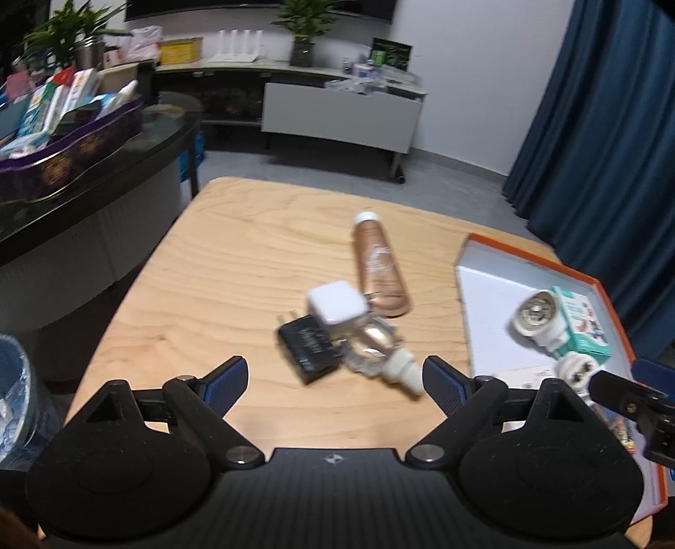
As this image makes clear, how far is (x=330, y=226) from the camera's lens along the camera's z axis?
0.375 meters

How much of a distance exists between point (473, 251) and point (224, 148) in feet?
4.479

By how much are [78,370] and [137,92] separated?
602 millimetres

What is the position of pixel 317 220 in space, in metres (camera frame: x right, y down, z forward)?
(-0.024, -0.083, 0.378)

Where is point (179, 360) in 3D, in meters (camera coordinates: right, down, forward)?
(-0.121, 0.055, 0.217)

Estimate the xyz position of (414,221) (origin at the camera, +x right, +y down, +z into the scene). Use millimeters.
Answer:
(106, -92, 419)

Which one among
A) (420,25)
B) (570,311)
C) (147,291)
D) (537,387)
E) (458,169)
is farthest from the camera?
(458,169)

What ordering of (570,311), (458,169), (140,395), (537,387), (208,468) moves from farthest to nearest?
1. (458,169)
2. (570,311)
3. (537,387)
4. (140,395)
5. (208,468)

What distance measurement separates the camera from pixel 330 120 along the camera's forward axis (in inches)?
42.94

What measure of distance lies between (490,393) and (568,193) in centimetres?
154.8

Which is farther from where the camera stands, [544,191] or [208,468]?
[544,191]

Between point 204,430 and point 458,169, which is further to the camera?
point 458,169

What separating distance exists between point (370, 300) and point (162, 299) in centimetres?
19.1

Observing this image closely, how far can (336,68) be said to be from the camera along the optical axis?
1.207 m

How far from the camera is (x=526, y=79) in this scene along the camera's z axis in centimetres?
117.9

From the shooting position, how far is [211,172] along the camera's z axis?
1.169m

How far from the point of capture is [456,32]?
1085mm

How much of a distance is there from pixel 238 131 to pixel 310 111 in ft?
2.053

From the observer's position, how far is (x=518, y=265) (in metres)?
0.344

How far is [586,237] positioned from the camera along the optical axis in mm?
1032

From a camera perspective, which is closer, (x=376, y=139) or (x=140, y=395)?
(x=140, y=395)

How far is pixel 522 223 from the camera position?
4.639 ft

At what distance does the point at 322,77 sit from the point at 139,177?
1.027 meters
